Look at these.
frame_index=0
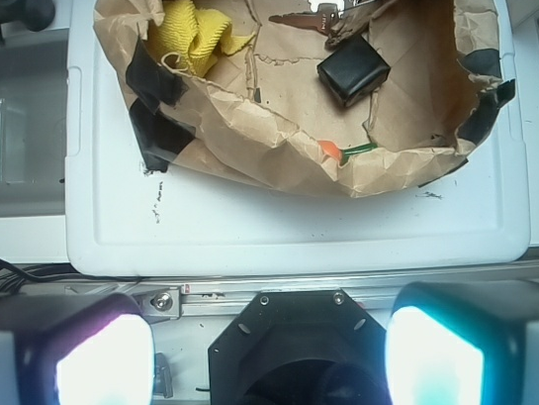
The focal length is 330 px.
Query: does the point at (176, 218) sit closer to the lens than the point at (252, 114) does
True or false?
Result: false
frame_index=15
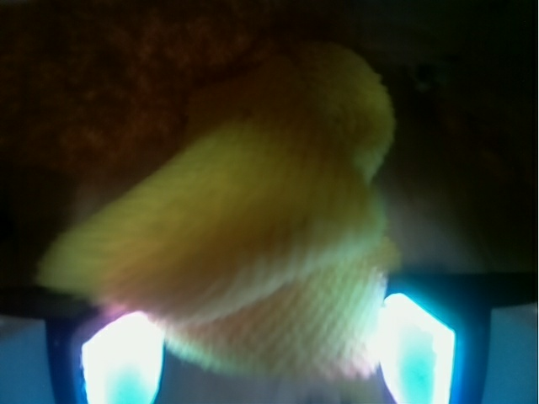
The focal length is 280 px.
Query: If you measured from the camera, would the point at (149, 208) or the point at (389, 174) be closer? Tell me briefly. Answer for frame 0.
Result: Closer: the point at (389, 174)
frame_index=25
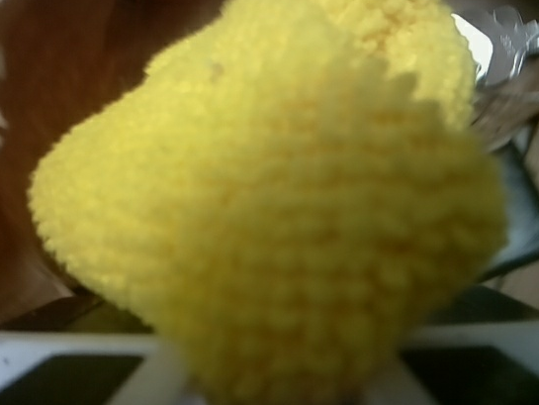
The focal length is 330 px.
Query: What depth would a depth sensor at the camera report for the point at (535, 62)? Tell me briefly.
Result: About 125 millimeters.
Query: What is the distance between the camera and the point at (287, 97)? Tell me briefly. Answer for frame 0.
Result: Somewhere near 286 millimeters.
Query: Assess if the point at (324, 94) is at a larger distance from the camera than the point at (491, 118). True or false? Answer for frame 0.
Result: true
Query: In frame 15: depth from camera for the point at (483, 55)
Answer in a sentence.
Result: That's 95 millimeters.
